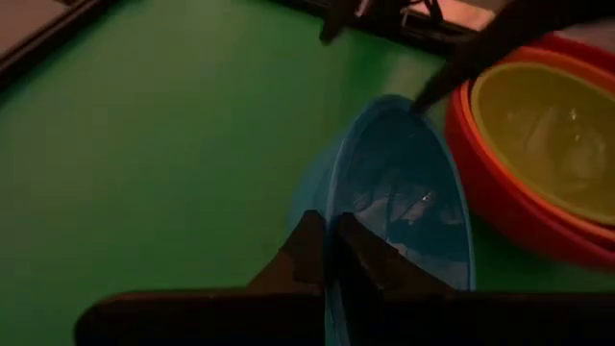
<question>How far away from the viewer does the surface at (x=451, y=228) sit in mm? Format: JSON</question>
<answer>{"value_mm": 188}</answer>
<question>Measured from the camera, is the surface at (x=503, y=183) farther than the surface at (x=196, y=273)? Format: JSON</question>
<answer>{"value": false}</answer>
<question>In this image, which is closer: the surface at (x=419, y=46) or the surface at (x=97, y=37)? Format: JSON</question>
<answer>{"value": "surface at (x=97, y=37)"}</answer>
<question>Relative to the camera, is the surface at (x=166, y=87) farther off than the surface at (x=444, y=260)? Format: JSON</question>
<answer>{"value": true}</answer>
<question>Give me the direct distance from the surface at (x=444, y=260) to the surface at (x=503, y=183). Give it in mm. Format: JSON</question>
<answer>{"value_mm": 88}</answer>
